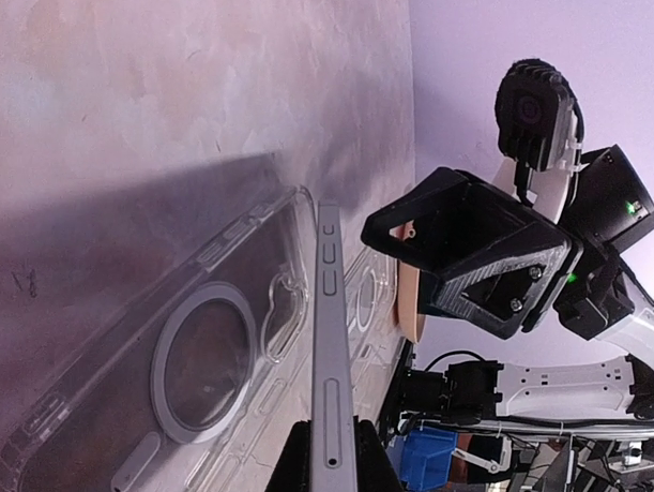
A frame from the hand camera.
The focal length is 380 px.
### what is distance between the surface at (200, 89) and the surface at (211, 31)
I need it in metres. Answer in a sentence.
I'd say 0.021 m.

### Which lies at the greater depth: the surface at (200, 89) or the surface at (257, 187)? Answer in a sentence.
The surface at (257, 187) sits farther back.

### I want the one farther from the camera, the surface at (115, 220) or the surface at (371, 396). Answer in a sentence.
My answer is the surface at (371, 396).

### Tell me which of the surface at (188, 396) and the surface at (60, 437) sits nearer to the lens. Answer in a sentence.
That would be the surface at (60, 437).

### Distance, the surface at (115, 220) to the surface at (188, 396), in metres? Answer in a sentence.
It comes to 0.061 m.

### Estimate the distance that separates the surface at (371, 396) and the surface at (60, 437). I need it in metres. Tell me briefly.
Looks like 0.347 m.

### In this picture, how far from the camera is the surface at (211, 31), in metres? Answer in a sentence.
It's 0.105 m away.

